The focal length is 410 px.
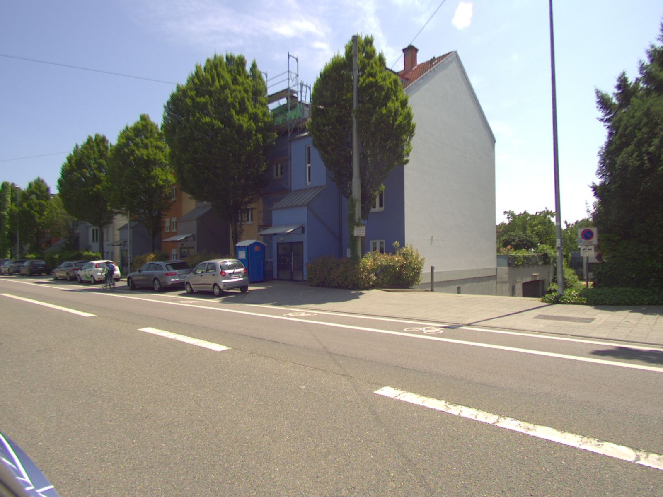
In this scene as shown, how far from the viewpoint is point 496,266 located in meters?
28.5

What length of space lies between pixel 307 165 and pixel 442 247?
29.1 ft

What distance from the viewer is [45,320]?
10.0m

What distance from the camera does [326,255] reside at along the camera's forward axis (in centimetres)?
2233

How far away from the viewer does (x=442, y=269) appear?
75.2 ft

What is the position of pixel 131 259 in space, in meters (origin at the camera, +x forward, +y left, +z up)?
(36.67, 17.54, -0.94)

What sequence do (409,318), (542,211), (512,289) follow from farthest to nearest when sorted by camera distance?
1. (542,211)
2. (512,289)
3. (409,318)

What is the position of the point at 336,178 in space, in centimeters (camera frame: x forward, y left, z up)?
(1939, -24, 318)

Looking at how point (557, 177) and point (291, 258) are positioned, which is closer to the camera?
point (557, 177)

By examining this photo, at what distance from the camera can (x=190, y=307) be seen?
13.4m

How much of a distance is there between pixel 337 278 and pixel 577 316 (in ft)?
31.8

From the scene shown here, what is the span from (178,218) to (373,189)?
76.2 ft

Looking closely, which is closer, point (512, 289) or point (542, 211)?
point (512, 289)

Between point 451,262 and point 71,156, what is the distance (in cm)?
3613

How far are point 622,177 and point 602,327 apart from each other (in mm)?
5921

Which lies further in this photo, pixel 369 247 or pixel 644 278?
pixel 369 247

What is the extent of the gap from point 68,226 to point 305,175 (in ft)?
112

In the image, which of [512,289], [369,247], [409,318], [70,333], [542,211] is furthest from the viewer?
[542,211]

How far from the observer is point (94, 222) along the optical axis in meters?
39.6

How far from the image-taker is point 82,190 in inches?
1492

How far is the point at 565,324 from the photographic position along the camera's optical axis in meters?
9.08

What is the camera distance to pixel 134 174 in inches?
1217

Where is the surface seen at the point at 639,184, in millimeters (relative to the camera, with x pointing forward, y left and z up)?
(12270, -9280, 1876)
